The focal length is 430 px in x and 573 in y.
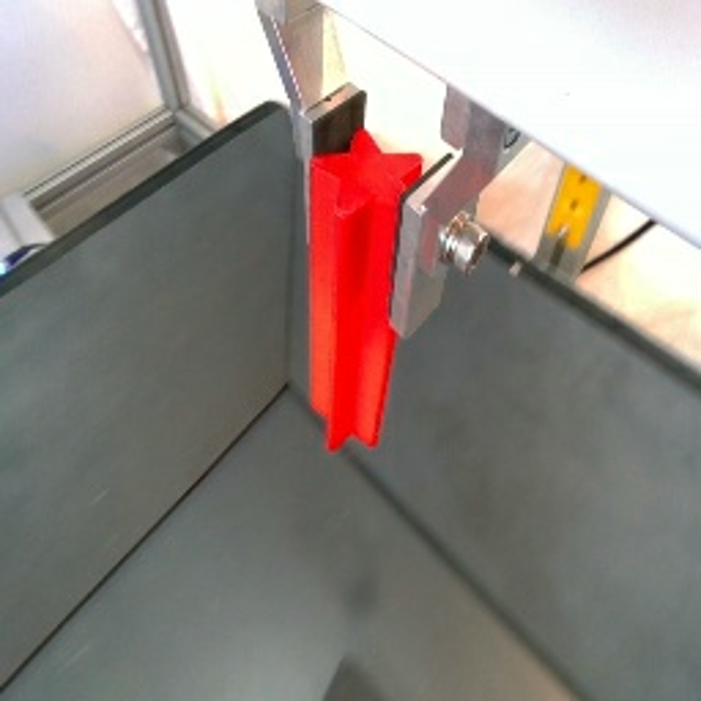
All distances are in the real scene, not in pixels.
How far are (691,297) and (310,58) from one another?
1.381ft

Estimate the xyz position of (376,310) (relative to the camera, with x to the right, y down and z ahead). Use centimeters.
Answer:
(1.2, -1.1, 14.5)

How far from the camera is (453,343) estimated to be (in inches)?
15.95

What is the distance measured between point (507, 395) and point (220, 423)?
0.958ft

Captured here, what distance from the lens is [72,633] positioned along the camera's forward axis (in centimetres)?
38.9

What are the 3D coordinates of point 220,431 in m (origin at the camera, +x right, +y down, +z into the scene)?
(-0.131, 0.063, 0.463)

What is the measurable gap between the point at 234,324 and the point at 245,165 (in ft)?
0.442

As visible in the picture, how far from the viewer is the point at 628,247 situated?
41.1 centimetres

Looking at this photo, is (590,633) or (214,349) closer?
(590,633)

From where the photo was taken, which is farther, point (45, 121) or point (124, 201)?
point (45, 121)

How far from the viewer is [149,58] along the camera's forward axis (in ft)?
2.865

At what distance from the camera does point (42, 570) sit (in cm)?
38.1

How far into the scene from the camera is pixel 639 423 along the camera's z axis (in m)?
0.331

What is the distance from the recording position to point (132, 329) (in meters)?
0.418

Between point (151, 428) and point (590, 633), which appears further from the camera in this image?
point (151, 428)

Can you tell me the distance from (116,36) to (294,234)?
602 mm

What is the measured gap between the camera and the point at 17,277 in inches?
14.64

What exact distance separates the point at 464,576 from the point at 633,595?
13.3 cm

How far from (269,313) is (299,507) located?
167mm

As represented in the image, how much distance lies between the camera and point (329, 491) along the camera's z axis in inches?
17.58

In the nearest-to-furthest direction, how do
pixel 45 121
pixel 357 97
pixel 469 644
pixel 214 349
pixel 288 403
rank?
pixel 357 97 → pixel 469 644 → pixel 214 349 → pixel 288 403 → pixel 45 121

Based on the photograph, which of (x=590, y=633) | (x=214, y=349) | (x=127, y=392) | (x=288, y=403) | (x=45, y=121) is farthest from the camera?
(x=45, y=121)

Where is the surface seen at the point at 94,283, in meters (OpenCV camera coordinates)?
(-0.233, -0.050, 0.400)
